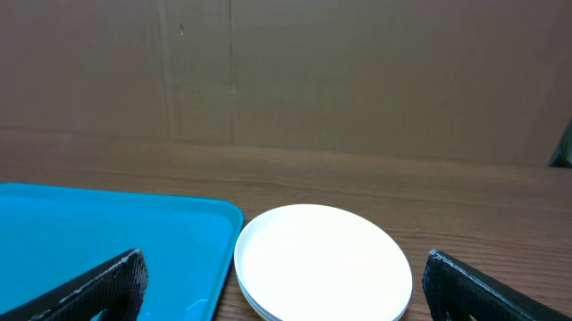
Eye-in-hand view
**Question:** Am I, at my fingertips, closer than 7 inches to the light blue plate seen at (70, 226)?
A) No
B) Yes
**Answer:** A

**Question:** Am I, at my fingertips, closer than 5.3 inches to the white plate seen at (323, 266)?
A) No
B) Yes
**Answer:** A

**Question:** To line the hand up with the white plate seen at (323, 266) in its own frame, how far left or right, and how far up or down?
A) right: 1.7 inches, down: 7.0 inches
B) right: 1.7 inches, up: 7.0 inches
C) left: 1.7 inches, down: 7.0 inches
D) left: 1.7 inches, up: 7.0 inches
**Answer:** A

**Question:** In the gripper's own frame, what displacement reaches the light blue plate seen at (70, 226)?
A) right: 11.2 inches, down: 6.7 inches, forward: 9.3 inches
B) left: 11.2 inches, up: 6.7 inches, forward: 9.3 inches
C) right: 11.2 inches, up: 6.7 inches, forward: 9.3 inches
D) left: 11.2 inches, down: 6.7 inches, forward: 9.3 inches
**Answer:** D

